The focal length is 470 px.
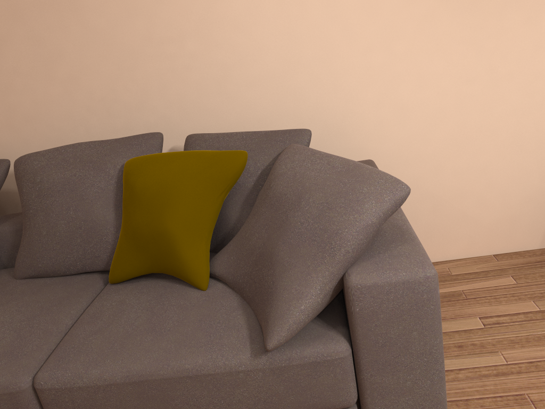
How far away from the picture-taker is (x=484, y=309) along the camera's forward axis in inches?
91.7

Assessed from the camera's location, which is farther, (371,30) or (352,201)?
(371,30)

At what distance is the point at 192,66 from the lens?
8.36ft

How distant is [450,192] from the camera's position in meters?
2.70

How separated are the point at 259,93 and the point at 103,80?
0.87 meters

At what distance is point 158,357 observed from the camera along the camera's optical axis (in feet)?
4.85

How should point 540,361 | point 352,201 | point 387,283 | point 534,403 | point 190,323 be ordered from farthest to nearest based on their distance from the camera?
1. point 540,361
2. point 534,403
3. point 190,323
4. point 352,201
5. point 387,283

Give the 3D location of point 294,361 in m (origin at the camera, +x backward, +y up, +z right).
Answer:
(-1.40, -0.47, 0.07)

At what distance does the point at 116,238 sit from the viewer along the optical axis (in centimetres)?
209

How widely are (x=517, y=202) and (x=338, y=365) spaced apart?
1835mm

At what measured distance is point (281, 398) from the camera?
1.44m

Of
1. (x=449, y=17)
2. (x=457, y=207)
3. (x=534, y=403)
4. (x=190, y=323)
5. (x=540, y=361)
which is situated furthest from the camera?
(x=457, y=207)

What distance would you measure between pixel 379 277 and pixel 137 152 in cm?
137

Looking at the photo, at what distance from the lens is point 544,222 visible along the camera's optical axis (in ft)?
8.95

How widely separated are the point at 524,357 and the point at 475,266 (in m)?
0.81

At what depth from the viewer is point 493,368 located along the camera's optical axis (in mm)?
1946

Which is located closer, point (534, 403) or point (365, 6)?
point (534, 403)

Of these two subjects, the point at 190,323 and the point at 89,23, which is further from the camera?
the point at 89,23

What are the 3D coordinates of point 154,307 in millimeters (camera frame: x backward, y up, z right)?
(-1736, -379, -434)

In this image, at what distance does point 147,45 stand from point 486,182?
6.62 feet

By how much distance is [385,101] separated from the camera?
2552mm

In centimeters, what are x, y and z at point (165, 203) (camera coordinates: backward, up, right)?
(-181, 0, -41)

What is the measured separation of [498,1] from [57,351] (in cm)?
251
